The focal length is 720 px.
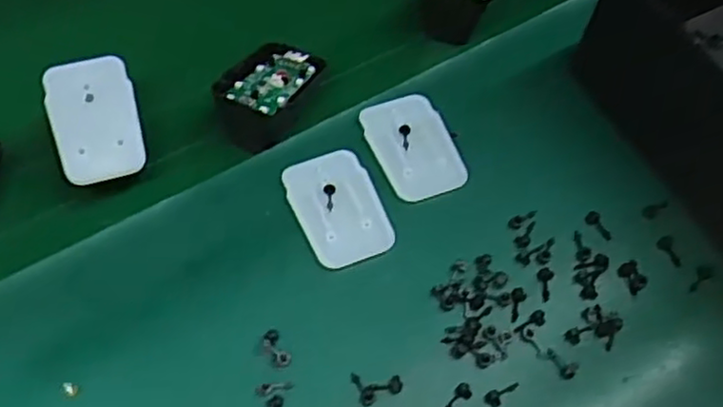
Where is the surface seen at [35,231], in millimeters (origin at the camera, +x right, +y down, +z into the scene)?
(-176, 15, 390)

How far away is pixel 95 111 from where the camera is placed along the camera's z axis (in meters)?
0.394

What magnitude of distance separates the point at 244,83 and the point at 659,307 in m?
0.258

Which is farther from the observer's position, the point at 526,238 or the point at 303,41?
the point at 303,41

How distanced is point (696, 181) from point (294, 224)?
8.94 inches

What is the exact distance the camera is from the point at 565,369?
35.4cm

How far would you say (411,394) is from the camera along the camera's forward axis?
0.344 metres

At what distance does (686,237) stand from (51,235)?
34.7 centimetres

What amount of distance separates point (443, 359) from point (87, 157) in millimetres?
216

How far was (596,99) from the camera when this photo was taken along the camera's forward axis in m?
0.447

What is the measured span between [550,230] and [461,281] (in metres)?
0.062

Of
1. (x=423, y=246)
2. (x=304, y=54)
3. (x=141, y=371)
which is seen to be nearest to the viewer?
(x=141, y=371)

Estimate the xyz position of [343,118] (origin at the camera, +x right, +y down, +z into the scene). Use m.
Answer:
(-0.010, -0.051, 0.428)

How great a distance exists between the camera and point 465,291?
0.373 m

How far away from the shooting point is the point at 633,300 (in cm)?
37.9

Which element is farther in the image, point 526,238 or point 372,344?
point 526,238

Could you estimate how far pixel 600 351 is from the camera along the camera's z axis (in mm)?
361

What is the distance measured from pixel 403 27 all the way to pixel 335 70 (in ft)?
0.219

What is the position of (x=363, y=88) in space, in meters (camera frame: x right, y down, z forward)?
(0.001, -0.070, 0.441)

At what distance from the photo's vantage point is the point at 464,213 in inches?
15.66

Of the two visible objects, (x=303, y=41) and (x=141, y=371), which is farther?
(x=303, y=41)

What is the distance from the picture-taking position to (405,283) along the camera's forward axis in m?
0.374

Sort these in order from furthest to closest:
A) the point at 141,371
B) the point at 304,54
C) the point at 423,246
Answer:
the point at 304,54, the point at 423,246, the point at 141,371
